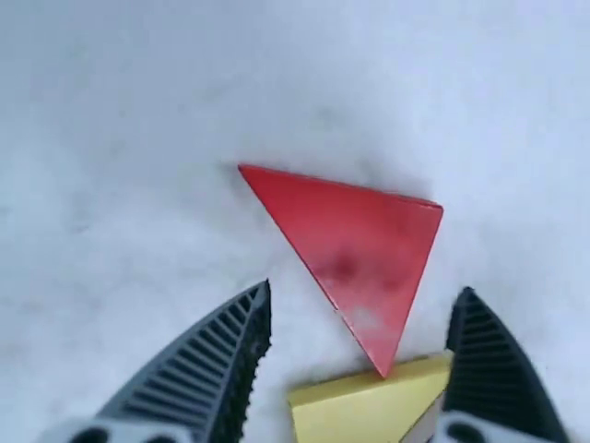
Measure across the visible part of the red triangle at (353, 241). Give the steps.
True size ≈ 4.4 cm
Opposite edges: (310, 272), (417, 198)
Size in pixels = √((417 − 310)² + (272 − 198)²) = 130 px
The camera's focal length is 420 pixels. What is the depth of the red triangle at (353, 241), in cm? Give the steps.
Distance = focal length × true size / size in pixels = 420 × 4.4 / 130 = 14.2 cm
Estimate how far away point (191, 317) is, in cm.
14.6
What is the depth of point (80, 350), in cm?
14.3
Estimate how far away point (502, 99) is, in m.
0.14
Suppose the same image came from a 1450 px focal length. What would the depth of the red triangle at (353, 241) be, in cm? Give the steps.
Distance = focal length × true size / size in pixels = 1450 × 4.4 / 130 = 49.1 cm
